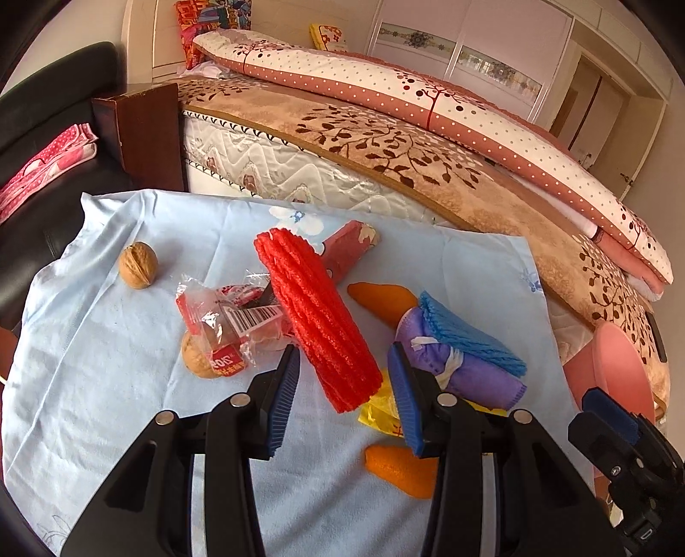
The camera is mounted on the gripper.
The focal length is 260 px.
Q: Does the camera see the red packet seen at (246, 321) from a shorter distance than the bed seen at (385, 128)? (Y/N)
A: Y
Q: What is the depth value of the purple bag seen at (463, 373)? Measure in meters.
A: 0.146 meters
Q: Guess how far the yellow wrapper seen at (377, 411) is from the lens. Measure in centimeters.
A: 13.6 centimeters
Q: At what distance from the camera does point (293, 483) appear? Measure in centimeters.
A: 11.0 centimeters
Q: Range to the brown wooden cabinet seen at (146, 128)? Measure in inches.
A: 16.9 inches
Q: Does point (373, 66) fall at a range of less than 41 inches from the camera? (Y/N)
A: Y
